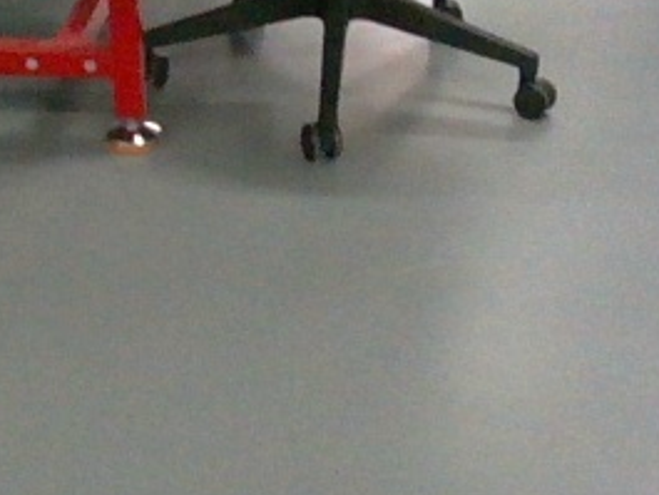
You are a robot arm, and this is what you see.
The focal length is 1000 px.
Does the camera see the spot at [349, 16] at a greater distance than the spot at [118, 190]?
Yes

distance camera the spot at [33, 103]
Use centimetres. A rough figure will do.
I'd estimate 152cm.

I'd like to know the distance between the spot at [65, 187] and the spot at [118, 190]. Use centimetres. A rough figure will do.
Roughly 7cm.

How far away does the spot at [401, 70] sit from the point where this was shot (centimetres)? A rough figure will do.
That's 170cm.

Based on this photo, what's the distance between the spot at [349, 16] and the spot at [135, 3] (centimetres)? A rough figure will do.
About 37cm apart.

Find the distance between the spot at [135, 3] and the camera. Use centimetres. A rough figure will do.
It's roughly 130cm from the lens.

